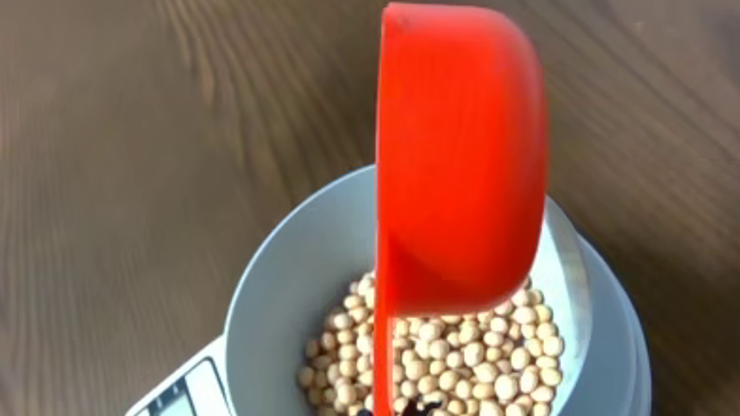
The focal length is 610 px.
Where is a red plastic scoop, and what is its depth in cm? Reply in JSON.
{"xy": [463, 131], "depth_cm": 9.9}
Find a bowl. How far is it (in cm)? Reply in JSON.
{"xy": [316, 250], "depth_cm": 23.6}
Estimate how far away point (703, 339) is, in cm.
23.7
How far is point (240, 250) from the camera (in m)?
0.35
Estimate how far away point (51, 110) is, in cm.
51.7
